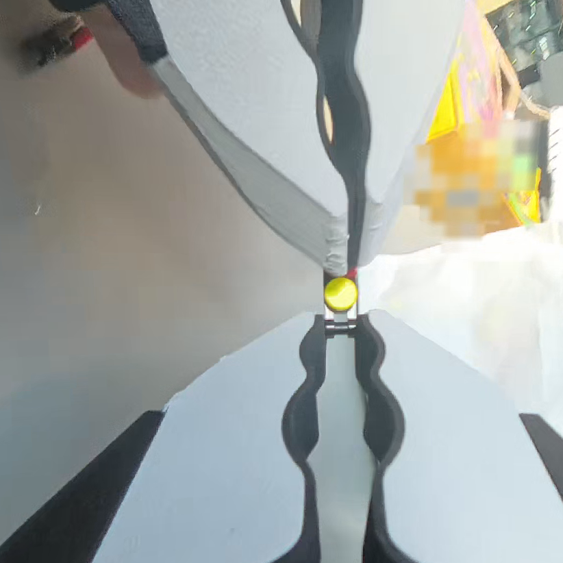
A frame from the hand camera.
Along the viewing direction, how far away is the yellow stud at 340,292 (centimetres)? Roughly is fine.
13 cm
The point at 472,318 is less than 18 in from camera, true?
yes
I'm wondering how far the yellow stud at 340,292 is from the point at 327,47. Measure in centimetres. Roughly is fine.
5 cm
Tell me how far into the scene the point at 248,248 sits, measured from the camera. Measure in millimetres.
206 mm
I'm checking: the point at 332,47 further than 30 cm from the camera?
no
